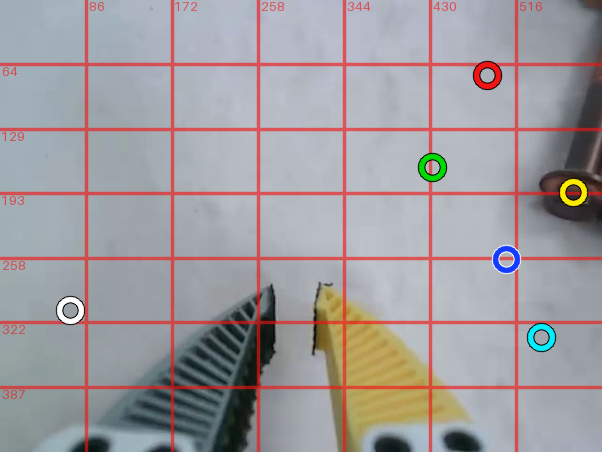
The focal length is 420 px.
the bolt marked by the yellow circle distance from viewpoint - 5.0in.
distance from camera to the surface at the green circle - 5.8in.
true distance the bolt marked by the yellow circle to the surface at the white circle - 7.0in.
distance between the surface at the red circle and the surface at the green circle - 1.5in.
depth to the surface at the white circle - 6.3in.
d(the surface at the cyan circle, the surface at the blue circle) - 1.0in.
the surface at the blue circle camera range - 5.5in.
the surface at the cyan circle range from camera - 5.3in.
